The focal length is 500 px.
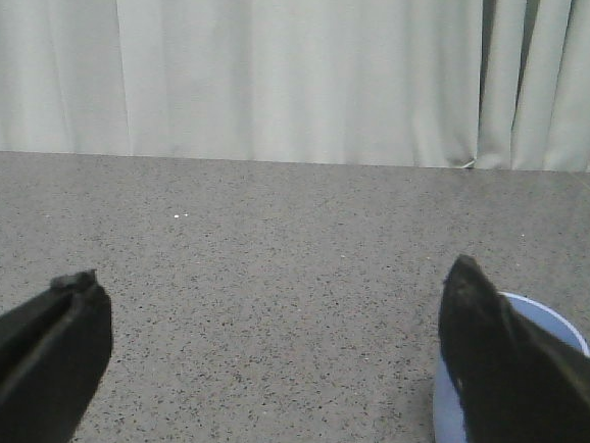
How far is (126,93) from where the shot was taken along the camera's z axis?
707mm

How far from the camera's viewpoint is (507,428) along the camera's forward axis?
82 millimetres

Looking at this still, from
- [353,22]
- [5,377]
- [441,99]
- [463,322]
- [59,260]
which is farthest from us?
[441,99]

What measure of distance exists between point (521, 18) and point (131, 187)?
568 millimetres

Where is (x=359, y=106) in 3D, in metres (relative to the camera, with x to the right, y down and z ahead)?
(0.095, -0.169, 0.731)

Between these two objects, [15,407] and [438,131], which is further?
[438,131]

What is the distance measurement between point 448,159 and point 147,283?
505 mm

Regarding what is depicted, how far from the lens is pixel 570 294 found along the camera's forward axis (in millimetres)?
509

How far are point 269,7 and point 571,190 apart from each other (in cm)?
49.6

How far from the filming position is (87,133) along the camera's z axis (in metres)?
0.742

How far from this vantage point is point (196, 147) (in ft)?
2.476

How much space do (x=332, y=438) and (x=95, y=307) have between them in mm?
300

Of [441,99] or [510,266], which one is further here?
[441,99]

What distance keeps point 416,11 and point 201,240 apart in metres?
0.418

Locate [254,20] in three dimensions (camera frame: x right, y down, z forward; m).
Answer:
(-0.055, -0.273, 0.674)

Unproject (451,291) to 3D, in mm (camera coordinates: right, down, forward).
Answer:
(31, 14, 101)

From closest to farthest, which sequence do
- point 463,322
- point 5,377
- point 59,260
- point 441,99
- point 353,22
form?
point 5,377
point 463,322
point 59,260
point 353,22
point 441,99

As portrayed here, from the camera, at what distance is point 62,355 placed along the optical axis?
0.081 meters

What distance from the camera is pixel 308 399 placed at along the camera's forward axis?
14.96 inches

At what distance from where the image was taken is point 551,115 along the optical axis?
2.455 feet

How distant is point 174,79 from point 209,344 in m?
0.417

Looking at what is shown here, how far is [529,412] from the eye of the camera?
77mm

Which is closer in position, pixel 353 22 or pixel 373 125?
pixel 353 22
